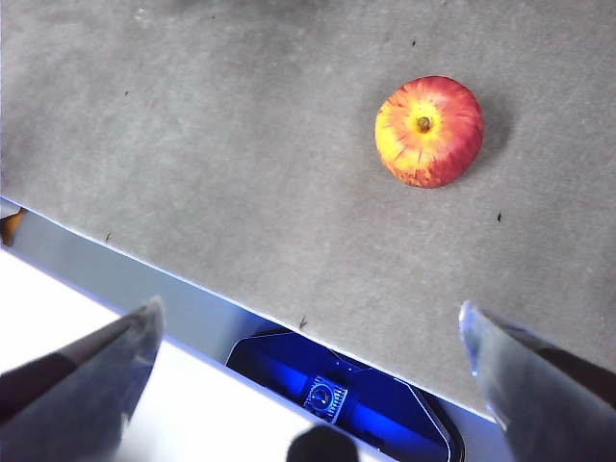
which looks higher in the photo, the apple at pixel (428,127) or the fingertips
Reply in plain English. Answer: The apple at pixel (428,127) is higher in the photo.
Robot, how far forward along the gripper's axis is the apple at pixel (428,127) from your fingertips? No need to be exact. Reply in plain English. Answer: The forward distance from the fingertips along the gripper's pointing direction to the apple at pixel (428,127) is 17 cm.
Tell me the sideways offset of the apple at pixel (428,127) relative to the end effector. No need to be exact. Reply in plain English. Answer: Taken left-right from the claw, the apple at pixel (428,127) is located 7 cm to the right.
